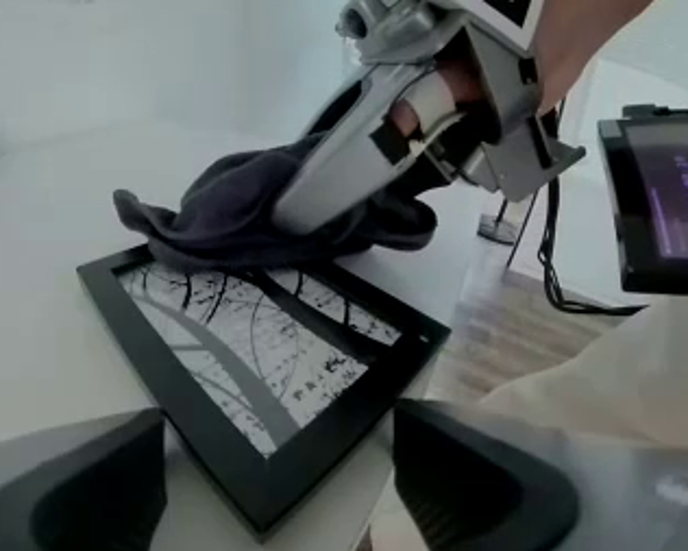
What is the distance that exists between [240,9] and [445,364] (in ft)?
4.34

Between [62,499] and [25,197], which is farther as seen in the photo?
[25,197]

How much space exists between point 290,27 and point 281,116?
0.897 ft

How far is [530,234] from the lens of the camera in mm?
1984

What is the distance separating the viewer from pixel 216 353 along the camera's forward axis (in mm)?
124

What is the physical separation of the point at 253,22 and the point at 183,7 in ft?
0.74

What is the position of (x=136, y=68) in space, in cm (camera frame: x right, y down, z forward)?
(-37.9, -39.9, 47.1)

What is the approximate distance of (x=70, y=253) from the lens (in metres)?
0.17

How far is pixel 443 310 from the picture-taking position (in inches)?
7.27

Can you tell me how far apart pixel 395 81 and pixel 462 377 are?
1.25 meters

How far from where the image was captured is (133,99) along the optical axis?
495 mm

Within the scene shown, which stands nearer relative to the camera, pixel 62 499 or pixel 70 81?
pixel 62 499

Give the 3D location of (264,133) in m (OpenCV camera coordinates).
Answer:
(-0.224, -0.422, 0.899)

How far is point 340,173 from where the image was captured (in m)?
0.15

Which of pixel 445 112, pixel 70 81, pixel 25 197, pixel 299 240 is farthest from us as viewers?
pixel 70 81

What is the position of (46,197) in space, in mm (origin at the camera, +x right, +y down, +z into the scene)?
(-274, -73, 223)

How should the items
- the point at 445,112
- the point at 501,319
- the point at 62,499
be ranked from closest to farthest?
the point at 62,499
the point at 445,112
the point at 501,319

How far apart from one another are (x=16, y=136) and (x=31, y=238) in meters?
0.37

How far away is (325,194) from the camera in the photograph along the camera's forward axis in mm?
155

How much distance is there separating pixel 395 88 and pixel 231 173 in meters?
0.09

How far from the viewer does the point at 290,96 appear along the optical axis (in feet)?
3.09

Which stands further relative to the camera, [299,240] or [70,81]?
[70,81]

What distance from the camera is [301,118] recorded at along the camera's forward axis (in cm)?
104.0
